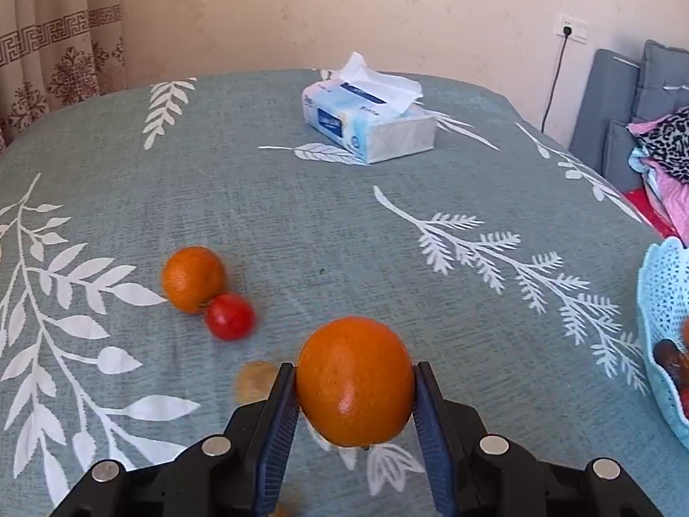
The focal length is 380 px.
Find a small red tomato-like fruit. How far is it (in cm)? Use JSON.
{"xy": [229, 317], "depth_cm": 19.3}
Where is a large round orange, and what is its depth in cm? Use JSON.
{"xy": [354, 380], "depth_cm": 10.2}
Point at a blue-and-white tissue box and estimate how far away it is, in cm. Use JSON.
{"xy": [368, 124], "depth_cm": 32.3}
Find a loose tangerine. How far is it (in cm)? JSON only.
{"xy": [193, 279], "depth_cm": 19.5}
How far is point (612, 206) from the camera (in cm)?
34.5
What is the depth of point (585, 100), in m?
1.26
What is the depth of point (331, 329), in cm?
11.4
